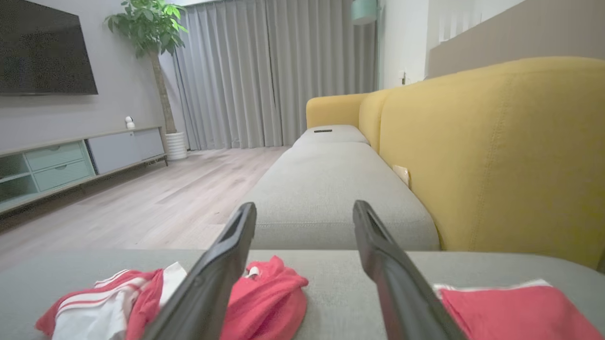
Measured from the camera, the tall potted plant at column 150, row 23 sits behind the low media cabinet at column 62, row 160 by 1.01 m.
From where the picture was taken, the wall-mounted television at column 37, row 48 is about 1.87 m away.
Pixel column 405, row 41 is at a depth of 2.05 m.
